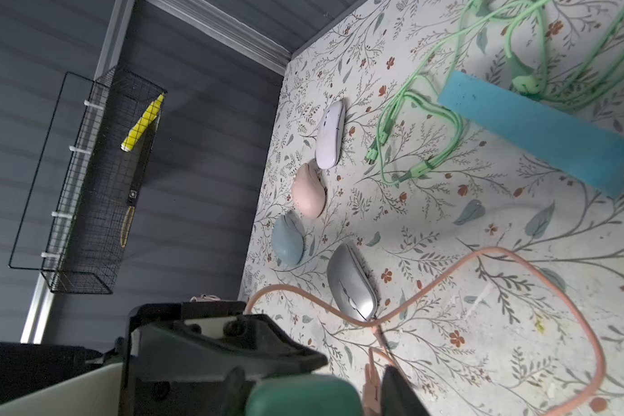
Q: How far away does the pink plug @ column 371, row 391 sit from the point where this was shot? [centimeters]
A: approximately 35.6 centimeters
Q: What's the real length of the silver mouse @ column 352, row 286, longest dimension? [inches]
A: approximately 3.9 inches
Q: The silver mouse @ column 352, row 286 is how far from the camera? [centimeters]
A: approximately 39.6 centimeters
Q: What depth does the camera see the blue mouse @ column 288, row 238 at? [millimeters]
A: approximately 545 millimeters
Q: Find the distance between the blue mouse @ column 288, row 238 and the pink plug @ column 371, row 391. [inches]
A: approximately 10.6 inches
